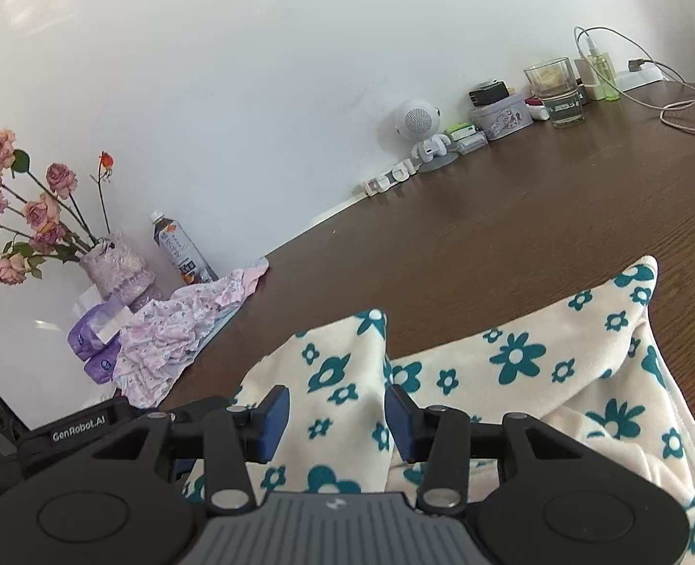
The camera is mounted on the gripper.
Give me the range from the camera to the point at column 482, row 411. 160 mm
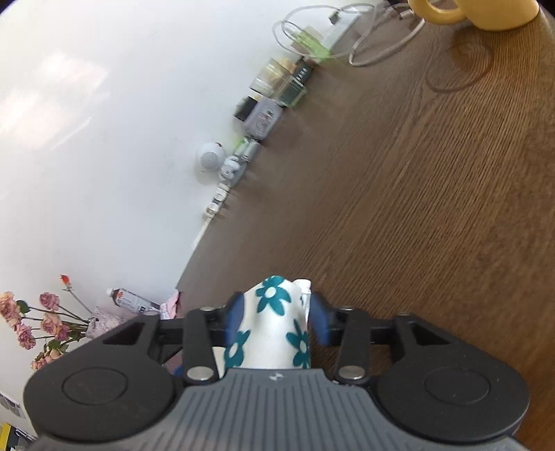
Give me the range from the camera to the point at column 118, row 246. 709 mm
